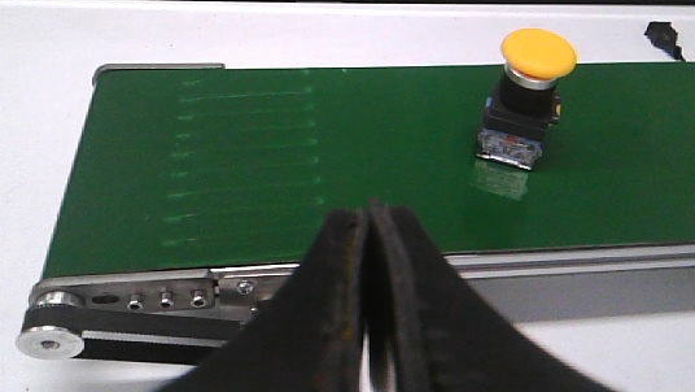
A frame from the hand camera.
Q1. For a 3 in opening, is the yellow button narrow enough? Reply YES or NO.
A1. YES.

